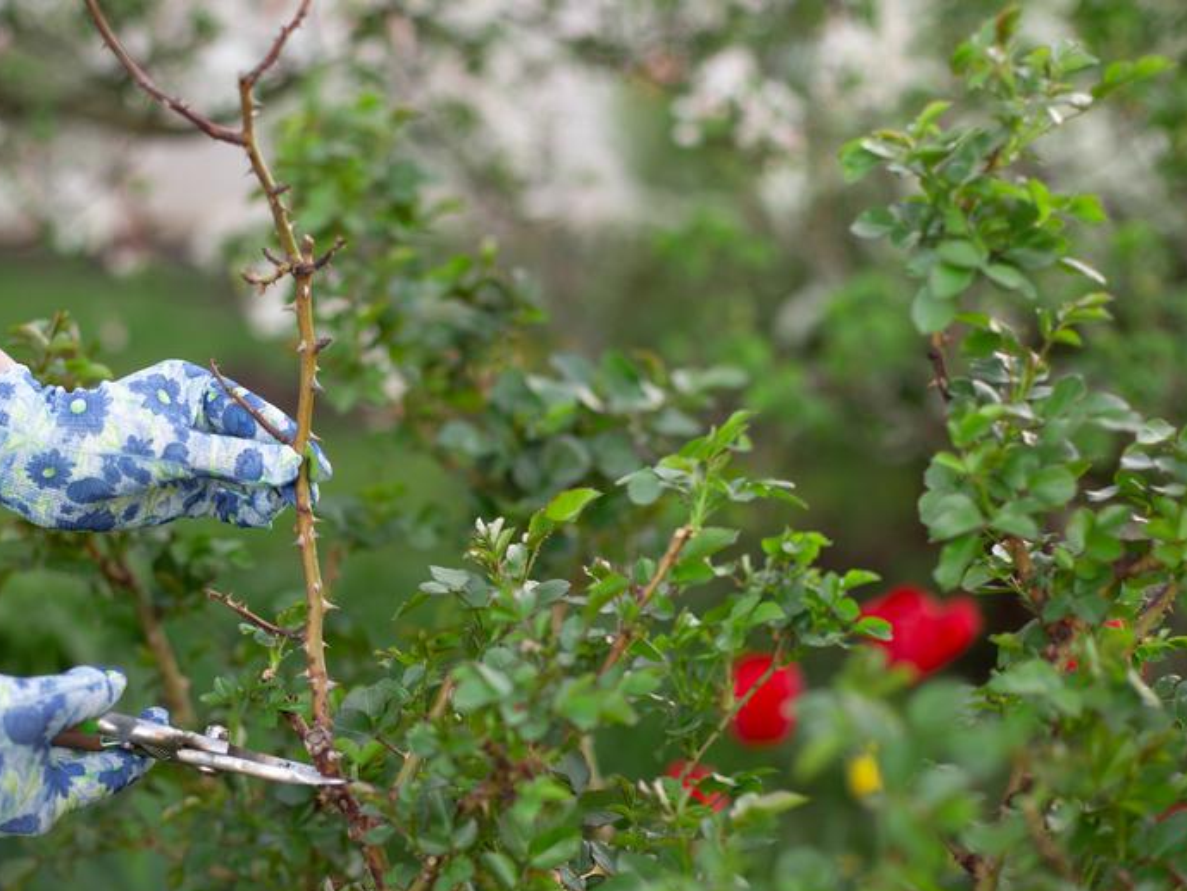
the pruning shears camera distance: 101 cm
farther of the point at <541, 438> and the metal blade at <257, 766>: the point at <541, 438>
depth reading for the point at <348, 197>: 140 cm
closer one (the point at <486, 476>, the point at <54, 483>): the point at <54, 483>
